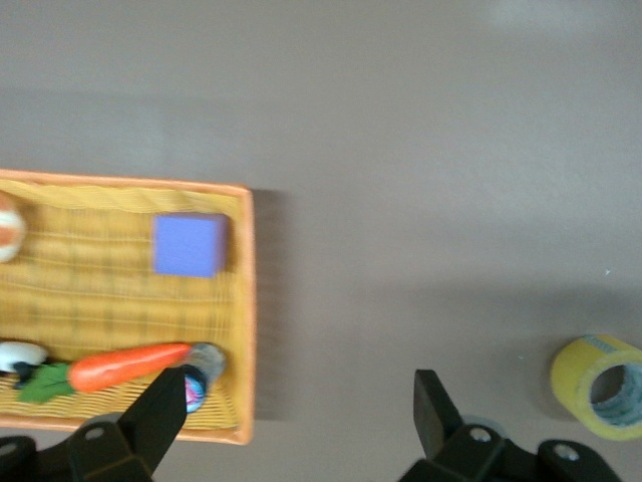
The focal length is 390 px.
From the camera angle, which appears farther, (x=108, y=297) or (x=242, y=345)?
(x=108, y=297)

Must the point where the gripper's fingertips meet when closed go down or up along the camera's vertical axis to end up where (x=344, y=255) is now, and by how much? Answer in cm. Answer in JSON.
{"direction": "up", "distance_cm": 5.0}

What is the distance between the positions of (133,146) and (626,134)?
22.48 inches

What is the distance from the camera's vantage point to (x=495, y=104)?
1.449 ft

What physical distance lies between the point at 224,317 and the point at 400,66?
14.00 inches

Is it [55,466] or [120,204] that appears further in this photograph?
[120,204]

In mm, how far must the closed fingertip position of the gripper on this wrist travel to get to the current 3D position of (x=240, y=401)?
300

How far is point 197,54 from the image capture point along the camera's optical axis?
0.436m

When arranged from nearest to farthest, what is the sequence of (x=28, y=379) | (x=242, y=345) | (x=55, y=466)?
(x=55, y=466) < (x=242, y=345) < (x=28, y=379)

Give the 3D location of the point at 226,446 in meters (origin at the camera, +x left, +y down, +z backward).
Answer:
(0.127, 0.260, -0.499)

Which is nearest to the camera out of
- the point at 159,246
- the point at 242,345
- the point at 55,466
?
the point at 55,466

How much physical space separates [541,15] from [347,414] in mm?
520

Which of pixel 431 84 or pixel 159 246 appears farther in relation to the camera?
pixel 431 84

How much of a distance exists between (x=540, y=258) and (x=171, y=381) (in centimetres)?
45.6

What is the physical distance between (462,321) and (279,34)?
0.399 meters

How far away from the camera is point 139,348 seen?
0.463 m

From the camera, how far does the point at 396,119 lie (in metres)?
0.444

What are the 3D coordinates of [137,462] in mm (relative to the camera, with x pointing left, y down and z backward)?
(42, 49, -86)

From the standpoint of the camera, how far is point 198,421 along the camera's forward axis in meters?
0.440

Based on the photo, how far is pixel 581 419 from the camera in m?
0.447

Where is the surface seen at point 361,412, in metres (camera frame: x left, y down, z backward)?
(-0.048, 0.212, -0.492)

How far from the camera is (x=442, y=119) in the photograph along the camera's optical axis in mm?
444

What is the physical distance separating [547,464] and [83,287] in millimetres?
510

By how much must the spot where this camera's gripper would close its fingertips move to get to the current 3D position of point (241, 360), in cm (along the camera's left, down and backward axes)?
(8.1, 6.5, -26.5)

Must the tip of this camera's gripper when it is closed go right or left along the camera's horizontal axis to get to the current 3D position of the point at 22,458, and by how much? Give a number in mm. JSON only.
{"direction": "left", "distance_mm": 64}

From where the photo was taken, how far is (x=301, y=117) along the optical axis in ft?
1.458

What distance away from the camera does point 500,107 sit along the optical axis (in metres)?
0.442
